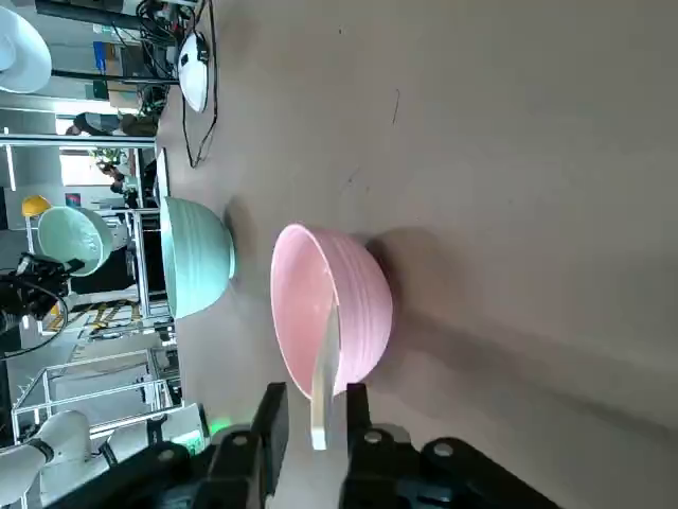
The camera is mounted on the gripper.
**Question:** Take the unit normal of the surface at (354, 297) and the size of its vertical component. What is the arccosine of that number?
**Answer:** 71 degrees

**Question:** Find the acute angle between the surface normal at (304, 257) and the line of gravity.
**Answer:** 67 degrees

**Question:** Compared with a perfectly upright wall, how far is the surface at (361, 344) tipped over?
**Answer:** 18 degrees

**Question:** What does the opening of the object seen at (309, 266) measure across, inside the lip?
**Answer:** 4.5 inches

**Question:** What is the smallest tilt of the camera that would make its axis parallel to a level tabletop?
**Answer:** 27 degrees

